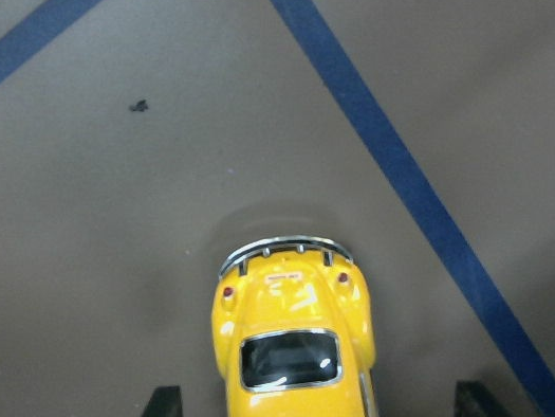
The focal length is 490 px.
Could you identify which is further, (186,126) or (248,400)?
(186,126)

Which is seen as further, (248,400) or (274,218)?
(274,218)

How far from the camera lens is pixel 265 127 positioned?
0.153m

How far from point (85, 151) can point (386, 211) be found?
9.9 centimetres

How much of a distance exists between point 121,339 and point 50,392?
0.035 metres

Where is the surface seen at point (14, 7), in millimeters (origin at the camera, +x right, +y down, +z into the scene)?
(-82, -62, 153)

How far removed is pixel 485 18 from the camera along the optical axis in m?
0.142

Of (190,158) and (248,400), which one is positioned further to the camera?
(190,158)

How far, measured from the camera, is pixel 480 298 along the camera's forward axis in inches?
6.14

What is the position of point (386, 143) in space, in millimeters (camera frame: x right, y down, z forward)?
(34, -20, 151)

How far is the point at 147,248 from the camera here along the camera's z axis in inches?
6.40

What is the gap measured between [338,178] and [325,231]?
0.018 meters

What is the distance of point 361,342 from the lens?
0.450ft

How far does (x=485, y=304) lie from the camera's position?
0.156 metres

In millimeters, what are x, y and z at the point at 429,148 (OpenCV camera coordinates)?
(47, -18, 150)

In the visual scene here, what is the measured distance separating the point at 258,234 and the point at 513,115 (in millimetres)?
86

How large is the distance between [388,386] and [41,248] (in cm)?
12.6

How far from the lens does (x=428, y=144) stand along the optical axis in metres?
0.150

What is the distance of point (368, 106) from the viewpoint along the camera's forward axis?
14.9 cm

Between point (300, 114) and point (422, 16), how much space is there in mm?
45

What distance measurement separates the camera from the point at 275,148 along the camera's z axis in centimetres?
15.4
